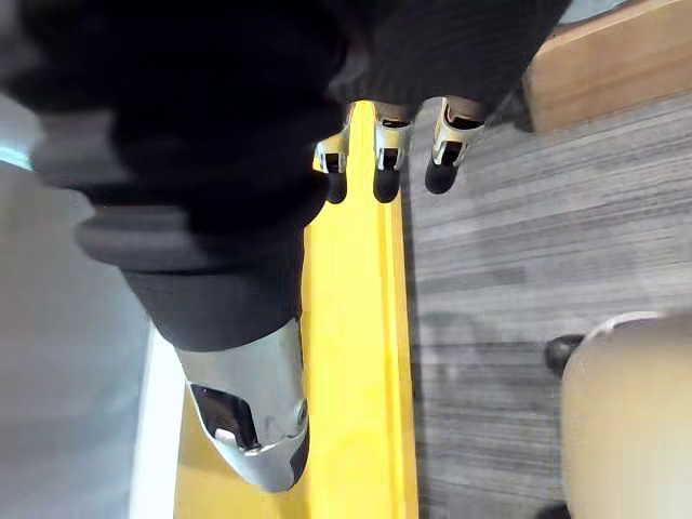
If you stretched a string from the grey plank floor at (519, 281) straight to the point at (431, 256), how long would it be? about 16.1cm
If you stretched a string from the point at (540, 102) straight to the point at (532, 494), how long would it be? about 61.8cm
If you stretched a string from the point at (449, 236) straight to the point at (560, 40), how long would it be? about 32.9cm
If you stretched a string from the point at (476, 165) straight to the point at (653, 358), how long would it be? about 61.7cm
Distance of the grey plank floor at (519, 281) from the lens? about 56.4cm
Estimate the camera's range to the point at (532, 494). about 49.7cm
